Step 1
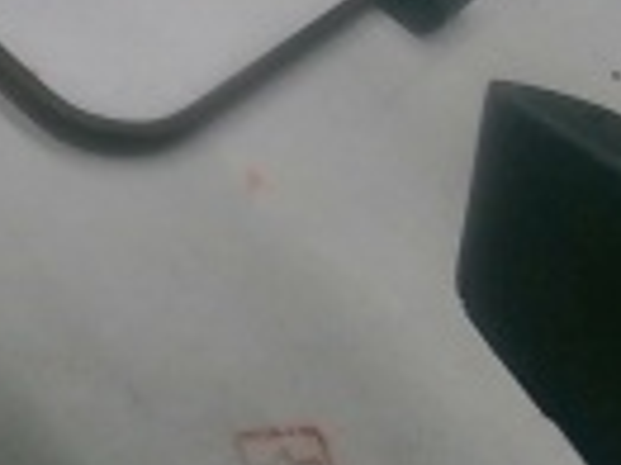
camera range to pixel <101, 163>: 164 mm
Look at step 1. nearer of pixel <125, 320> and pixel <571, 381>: pixel <571, 381>
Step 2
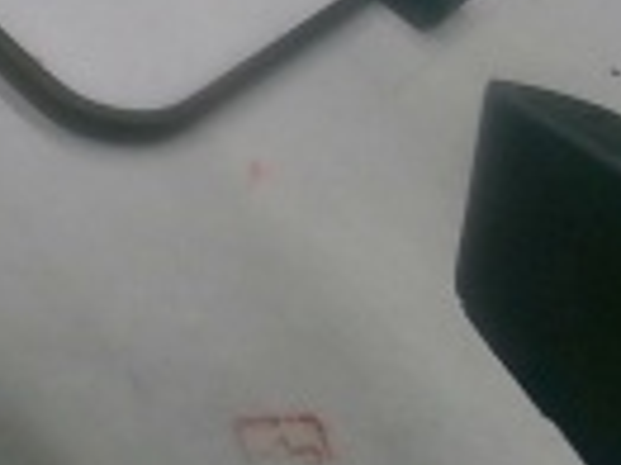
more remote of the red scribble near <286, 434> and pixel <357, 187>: pixel <357, 187>
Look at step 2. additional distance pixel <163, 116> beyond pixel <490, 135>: 64 mm
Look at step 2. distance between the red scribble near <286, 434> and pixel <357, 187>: 49 mm
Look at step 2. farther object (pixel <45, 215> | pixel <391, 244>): pixel <391, 244>
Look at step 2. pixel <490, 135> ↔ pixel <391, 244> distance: 76 mm
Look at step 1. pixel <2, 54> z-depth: 163 mm
